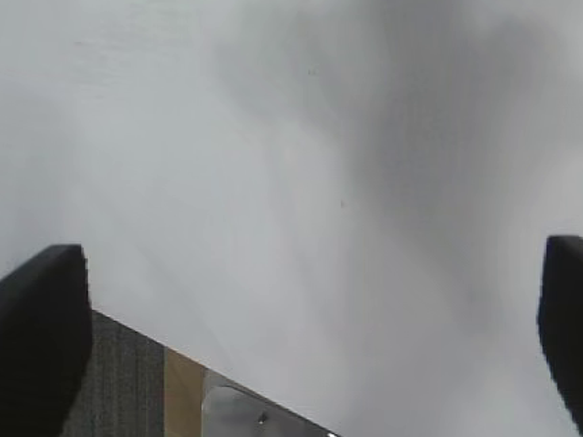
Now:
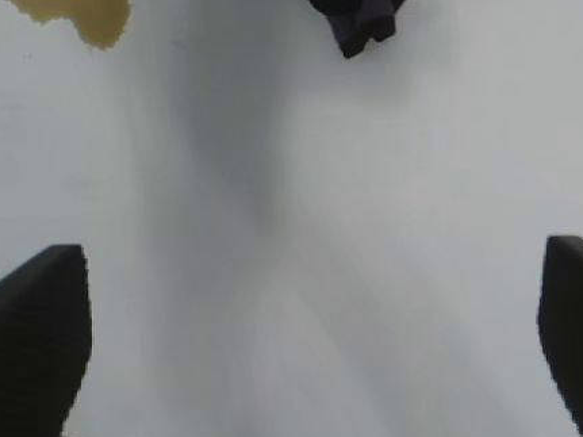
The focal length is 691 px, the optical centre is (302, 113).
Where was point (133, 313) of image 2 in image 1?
[278, 236]
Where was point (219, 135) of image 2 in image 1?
[380, 35]
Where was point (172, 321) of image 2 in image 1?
[319, 246]
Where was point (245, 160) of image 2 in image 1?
[409, 62]
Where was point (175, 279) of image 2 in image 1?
[324, 199]
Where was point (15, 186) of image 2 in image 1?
[168, 99]
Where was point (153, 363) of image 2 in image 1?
[297, 292]
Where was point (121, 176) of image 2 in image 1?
[272, 86]
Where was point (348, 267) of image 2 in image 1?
[530, 188]
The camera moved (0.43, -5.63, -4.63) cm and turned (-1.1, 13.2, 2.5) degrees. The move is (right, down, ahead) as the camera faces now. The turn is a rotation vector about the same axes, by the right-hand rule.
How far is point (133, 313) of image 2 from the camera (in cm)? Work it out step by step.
Same point in image 1: (278, 236)
Lens distortion: small
With the camera's turn undone = (278, 236) rotated by (1.1, -13.2, -2.5) degrees = (120, 231)
Parallax in y = 231 − 313 = -82 px
Pixels from centre = 231 − 113 = 118 px
Depth = (focal length × move down − pixels from centre × move ahead) / parallax = (691 × (-5.63) − 118 × (-4.63)) / (-82) = (-3890.33 − (-546.34)) / (-82) = -3343.99 / (-82) = 40.8 cm
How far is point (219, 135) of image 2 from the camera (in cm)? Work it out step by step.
Same point in image 1: (380, 35)
Lens distortion: small
With the camera's turn undone = (380, 35) rotated by (1.1, -13.2, -2.5) degrees = (216, 22)
Parallax in y = 22 − 135 = -113 px
Pixels from centre = 22 − 113 = -91 px
Depth = (focal length × move down − pixels from centre × move ahead) / parallax = (691 × (-5.63) − (-91) × (-4.63)) / (-113) = (-3890.33 − 421.33) / (-113) = -4311.66 / (-113) = 38.2 cm
